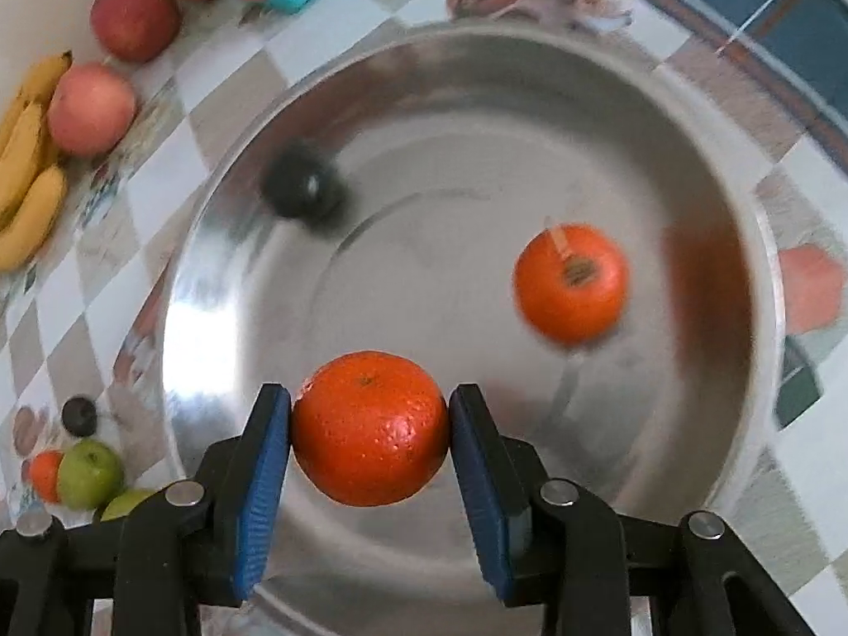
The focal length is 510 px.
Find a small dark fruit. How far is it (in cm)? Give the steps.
Location: (297, 188)
Opposite edges: (284, 218), (329, 159)
Size in pixels = √((329 - 284)² + (218 - 159)²) = 74 px
True size ≈ 3.3 cm
Distance = focal length · true size / size in pixels = 510 · 3.3 / 74 = 22.7 cm
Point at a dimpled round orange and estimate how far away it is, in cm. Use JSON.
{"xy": [371, 428], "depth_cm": 10.5}
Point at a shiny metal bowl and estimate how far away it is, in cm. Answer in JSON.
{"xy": [670, 196], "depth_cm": 14.3}
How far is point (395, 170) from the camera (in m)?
0.215
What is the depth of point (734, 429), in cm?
10.2
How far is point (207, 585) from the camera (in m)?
0.060
